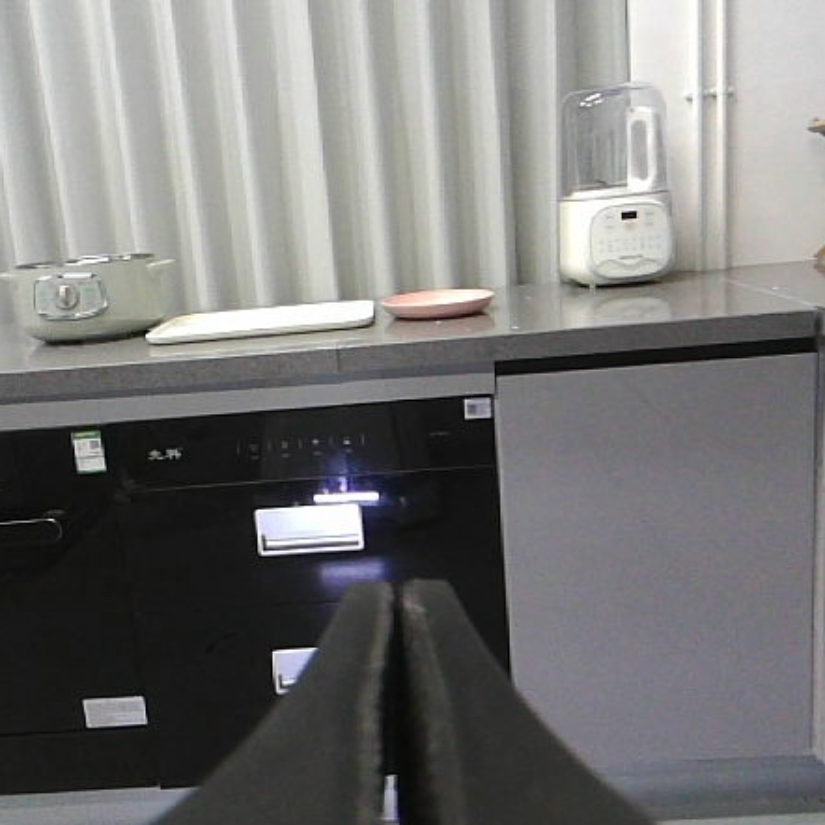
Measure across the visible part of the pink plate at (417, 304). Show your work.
Actual size ≈ 19.0 cm
Edge pixels: (379, 304), (488, 304)
Apparent size = 488 - 379 = 109 px
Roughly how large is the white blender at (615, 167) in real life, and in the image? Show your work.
Actual size ≈ 35.8 cm
Edge pixels: (615, 86), (615, 282)
Apparent size = 282 - 86 = 196 px
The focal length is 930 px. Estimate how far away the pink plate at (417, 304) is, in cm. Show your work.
Depth = focal length * actual size / apparent size = 930 * 19.0 / 109 = 162.1 cm
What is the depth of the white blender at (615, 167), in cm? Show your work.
Depth = focal length * actual size / apparent size = 930 * 35.8 / 196 = 169.9 cm
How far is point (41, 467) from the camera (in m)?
1.409
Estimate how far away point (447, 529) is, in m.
1.420
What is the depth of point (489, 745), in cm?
7.9
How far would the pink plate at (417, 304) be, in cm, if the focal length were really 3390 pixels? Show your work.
Depth = focal length * actual size / apparent size = 3390 * 19.0 / 109 = 590.9 cm
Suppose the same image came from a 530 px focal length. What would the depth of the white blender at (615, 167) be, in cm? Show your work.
Depth = focal length * actual size / apparent size = 530 * 35.8 / 196 = 96.8 cm
